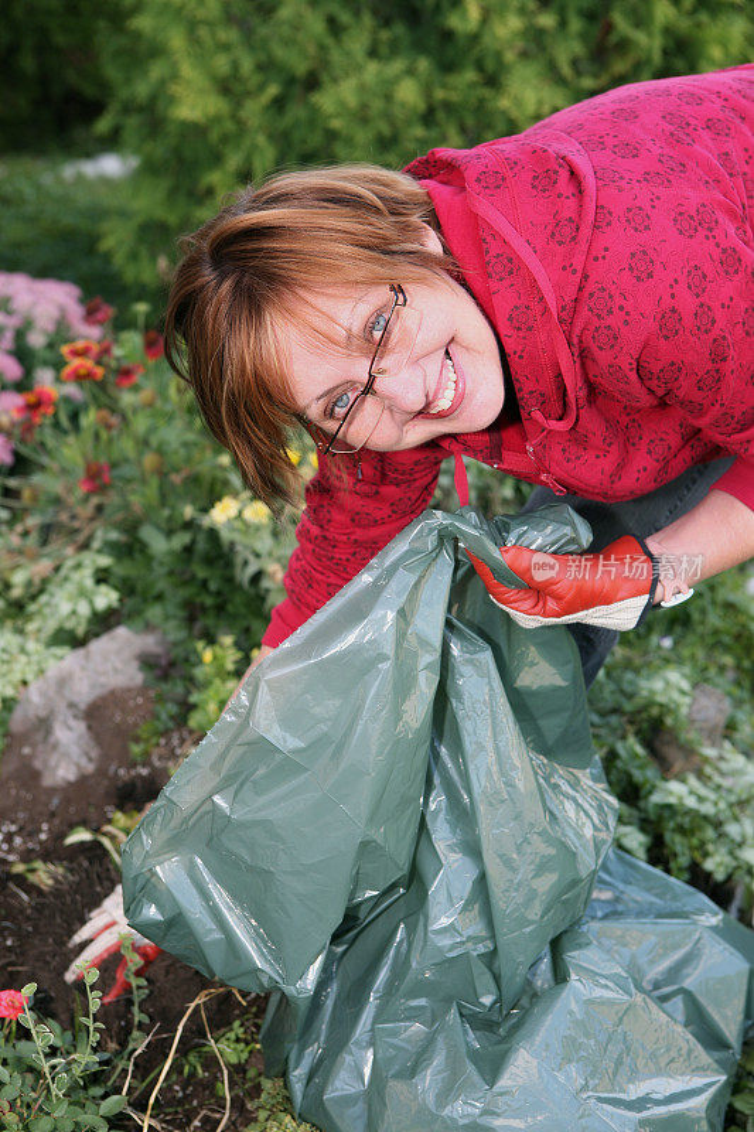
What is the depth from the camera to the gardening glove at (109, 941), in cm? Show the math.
Edge pixels: (120, 886), (104, 1003)
Real size across the line of sight ≈ 22.3 cm
Size in pixels = sqrt((120 - 104)^2 + (1003 - 886)^2) = 118 px
Focal length ≈ 880 px
Depth = focal length * real size / size in pixels = 880 * 22.3 / 118 = 166.3 cm
